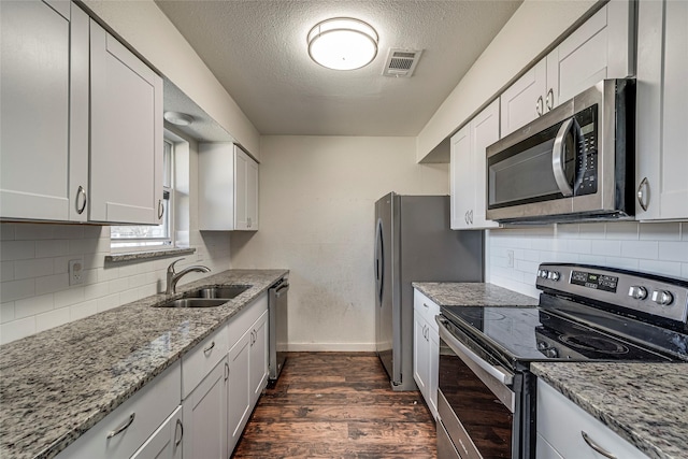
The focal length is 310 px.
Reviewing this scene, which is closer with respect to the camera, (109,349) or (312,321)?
(109,349)

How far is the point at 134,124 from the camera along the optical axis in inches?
54.6

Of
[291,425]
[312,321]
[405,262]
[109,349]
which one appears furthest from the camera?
[312,321]

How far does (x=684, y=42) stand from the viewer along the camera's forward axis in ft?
2.79

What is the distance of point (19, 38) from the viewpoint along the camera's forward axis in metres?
0.89

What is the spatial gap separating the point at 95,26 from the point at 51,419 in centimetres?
131

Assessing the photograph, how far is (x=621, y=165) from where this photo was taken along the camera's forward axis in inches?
39.5

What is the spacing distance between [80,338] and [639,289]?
2.16 metres

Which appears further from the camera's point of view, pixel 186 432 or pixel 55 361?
pixel 186 432

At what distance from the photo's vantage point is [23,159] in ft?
2.94

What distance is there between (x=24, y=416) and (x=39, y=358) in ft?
1.36

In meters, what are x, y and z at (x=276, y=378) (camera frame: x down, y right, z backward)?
(1.34, -0.60, -2.77)

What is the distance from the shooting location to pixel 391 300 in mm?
2639

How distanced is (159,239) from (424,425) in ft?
7.72

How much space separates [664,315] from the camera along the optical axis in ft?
3.50

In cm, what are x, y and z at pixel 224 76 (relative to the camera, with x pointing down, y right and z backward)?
(-109, -85, -221)

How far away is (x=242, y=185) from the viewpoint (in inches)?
119

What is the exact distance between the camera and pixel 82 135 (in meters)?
1.10

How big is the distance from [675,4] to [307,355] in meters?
3.49

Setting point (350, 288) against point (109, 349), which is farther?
point (350, 288)

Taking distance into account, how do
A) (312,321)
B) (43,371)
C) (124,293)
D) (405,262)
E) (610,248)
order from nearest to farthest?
1. (43,371)
2. (610,248)
3. (124,293)
4. (405,262)
5. (312,321)

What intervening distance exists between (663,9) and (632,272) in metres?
0.91

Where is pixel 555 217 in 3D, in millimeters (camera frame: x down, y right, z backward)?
(-52, 934, -1369)
